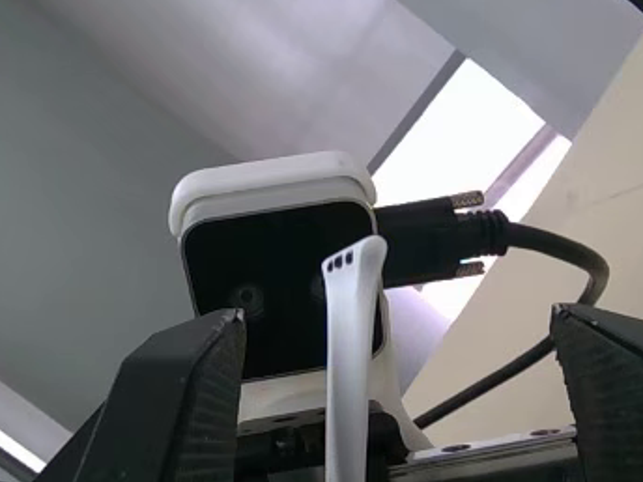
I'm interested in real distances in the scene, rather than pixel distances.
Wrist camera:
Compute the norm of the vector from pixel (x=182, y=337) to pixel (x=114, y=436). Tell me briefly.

My estimate is 0.7 inches.

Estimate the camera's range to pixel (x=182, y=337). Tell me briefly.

3.3 inches, roughly.

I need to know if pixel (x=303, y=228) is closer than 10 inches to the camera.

Yes.

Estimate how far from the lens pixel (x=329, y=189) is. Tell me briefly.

Approximately 6.2 inches.

